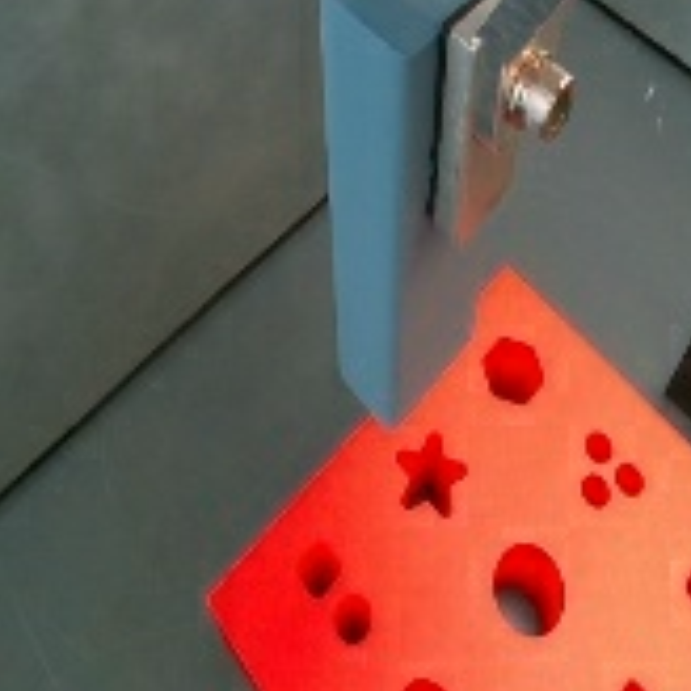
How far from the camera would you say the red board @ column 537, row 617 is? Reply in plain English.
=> The red board @ column 537, row 617 sits 36.0 centimetres from the camera.
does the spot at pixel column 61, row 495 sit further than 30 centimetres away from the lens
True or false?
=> True
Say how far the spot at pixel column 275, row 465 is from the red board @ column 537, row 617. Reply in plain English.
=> Measured point to point, the spot at pixel column 275, row 465 and the red board @ column 537, row 617 are 16.6 centimetres apart.
